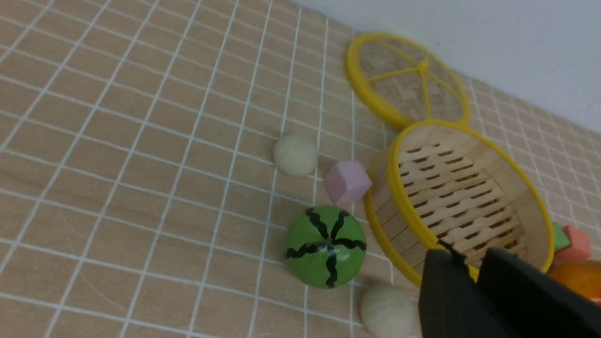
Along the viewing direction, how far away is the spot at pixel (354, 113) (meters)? 0.580m
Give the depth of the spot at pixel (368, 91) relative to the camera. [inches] 23.4in
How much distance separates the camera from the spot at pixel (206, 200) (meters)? 0.410m
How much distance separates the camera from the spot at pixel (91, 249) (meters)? 0.341m
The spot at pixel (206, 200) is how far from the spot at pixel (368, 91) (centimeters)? 29.7cm
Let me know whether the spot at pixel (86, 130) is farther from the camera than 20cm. Yep
